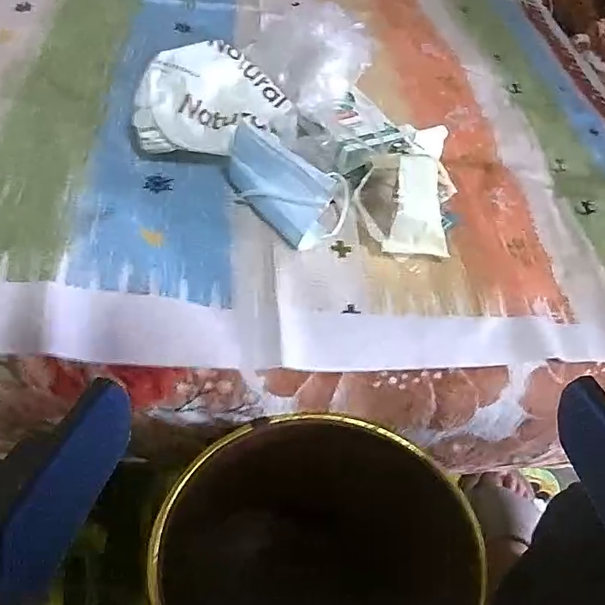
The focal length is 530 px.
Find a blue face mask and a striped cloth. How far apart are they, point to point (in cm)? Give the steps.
Blue face mask: at (281, 188), depth ≈ 37.2 cm
Striped cloth: at (11, 119), depth ≈ 37.0 cm
Gap across the image ≈ 24.3 cm
Depth gap = 37.2 - 37.0 = 0.2 cm
Straight-line distance = sqrt(gap across the image^2 + depth gap^2) = sqrt(24.3^2 + 0.2^2) = 24.3 cm
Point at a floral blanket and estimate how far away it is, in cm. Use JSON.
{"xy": [422, 410], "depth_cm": 39.1}
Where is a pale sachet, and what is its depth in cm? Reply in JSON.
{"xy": [414, 209], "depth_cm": 39.7}
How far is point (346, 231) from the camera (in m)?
0.421
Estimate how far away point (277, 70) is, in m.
0.480
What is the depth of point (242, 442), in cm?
35.1
